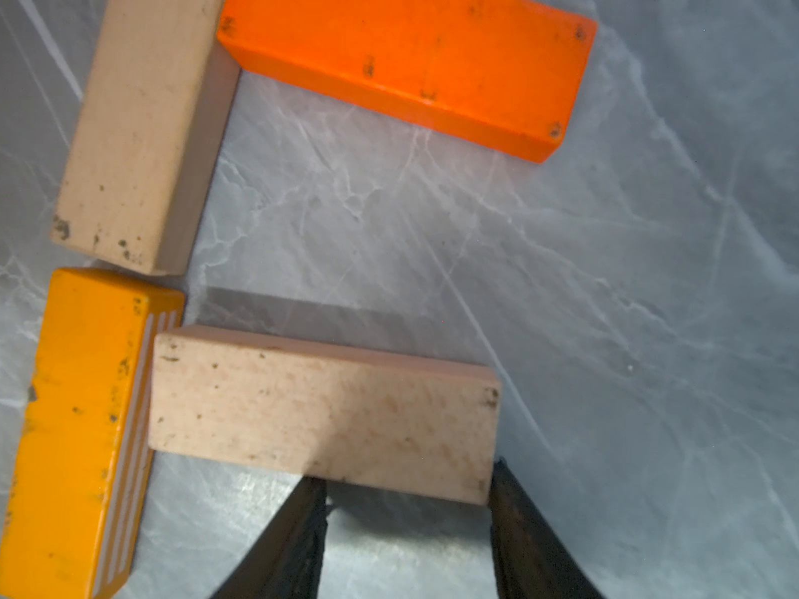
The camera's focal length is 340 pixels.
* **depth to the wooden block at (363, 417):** 8.3cm
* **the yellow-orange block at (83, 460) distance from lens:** 8.9cm
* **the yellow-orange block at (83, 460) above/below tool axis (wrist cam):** Up: 1.0cm
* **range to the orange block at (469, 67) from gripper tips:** 10.3cm
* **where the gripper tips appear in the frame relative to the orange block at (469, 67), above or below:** Below
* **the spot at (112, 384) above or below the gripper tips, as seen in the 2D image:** Above
